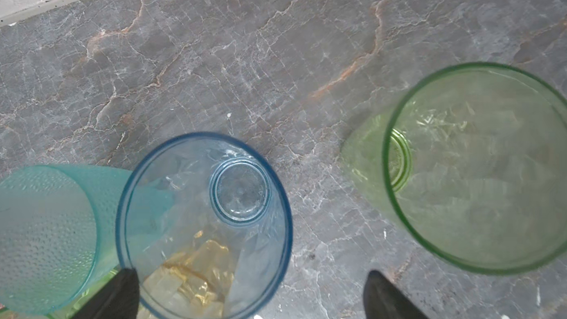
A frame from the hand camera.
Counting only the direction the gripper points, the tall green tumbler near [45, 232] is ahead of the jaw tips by 56 millimeters.
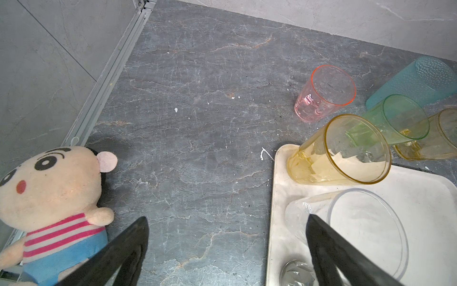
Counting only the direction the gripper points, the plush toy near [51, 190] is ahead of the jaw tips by 90 millimeters.
